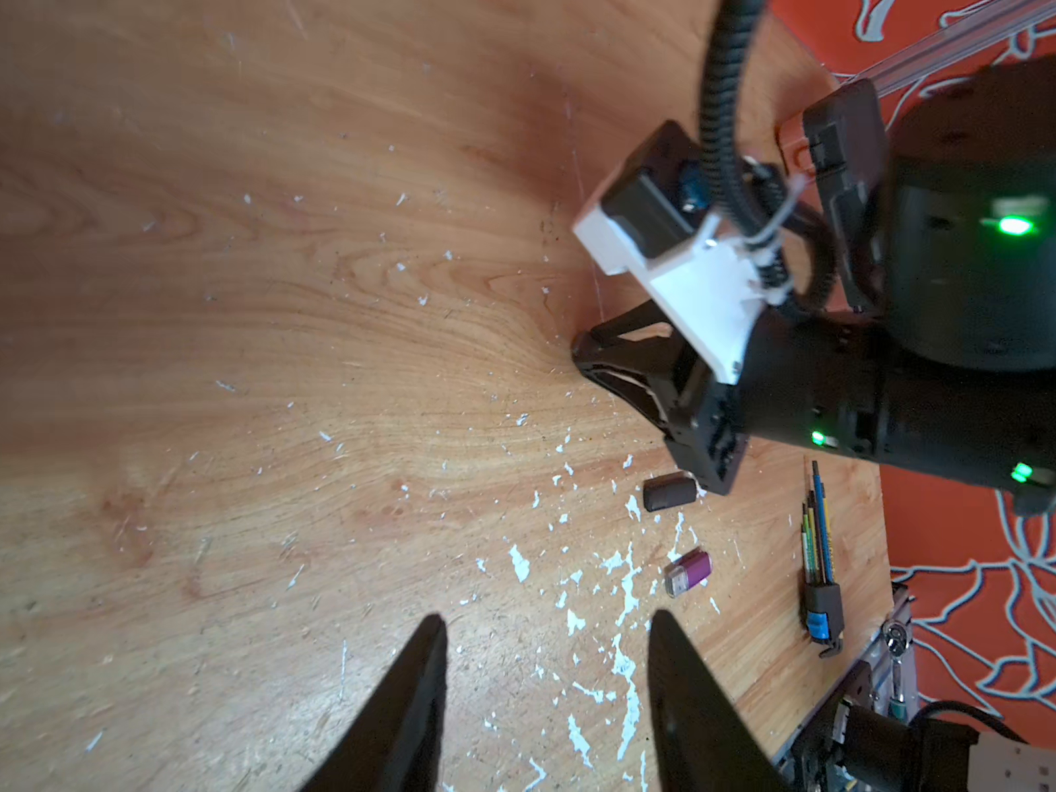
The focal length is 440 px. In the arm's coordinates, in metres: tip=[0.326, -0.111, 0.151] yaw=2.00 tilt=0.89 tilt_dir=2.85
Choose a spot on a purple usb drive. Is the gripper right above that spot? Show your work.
Purple usb drive: pixel (689, 572)
Where the gripper would land: (363, 544)
Error right in the picture ≈ 0.233 m
Error up in the picture ≈ -0.044 m
Picture right, in the arm's axes = (cos(yaw), sin(yaw)) = (cos(2.00), sin(2.00)) = (-0.416, 0.909)
Picture up, in the arm's axes = (-sin(yaw), cos(yaw)) = (-0.909, -0.416)
Move = error right × picture right + error up × picture up = 0.233 × (-0.416, 0.909) + (-0.044) × (-0.909, -0.416) = (-0.057, 0.230) m
New position = tip + move = (0.326, -0.111) + (-0.057, 0.230) = (0.269, 0.119) m
Length of the move = √((-0.057)² + 0.230²) = 0.237 m
Lined up (within 0.02 m)? 0.237 ≥ 0.02, so no
